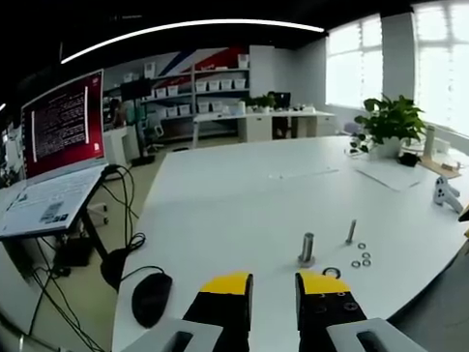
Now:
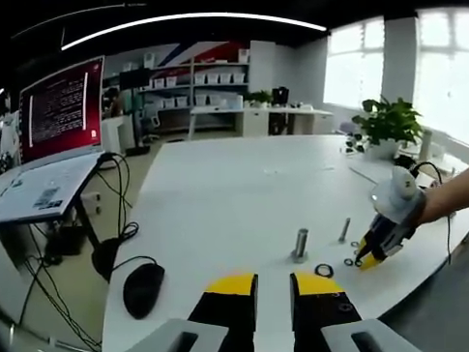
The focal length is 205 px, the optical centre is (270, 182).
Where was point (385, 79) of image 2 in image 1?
[385, 77]
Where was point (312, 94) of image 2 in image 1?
[314, 96]
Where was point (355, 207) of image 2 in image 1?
[361, 208]
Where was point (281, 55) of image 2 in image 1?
[281, 59]
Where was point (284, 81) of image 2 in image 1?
[285, 85]
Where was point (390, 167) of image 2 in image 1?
[395, 166]
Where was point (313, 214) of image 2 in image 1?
[319, 217]
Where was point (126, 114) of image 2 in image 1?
[129, 125]
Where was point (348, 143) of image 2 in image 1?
[352, 144]
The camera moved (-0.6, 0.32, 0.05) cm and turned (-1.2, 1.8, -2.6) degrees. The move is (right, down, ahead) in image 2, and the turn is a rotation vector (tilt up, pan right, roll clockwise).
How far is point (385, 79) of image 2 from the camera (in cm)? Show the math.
In image 1: (385, 77)
Lens distortion: too large to triangulate
Estimated depth ≈ 249.1 cm
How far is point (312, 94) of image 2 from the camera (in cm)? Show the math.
In image 1: (314, 96)
Lens distortion: too large to triangulate
Estimated depth ≈ 486.5 cm
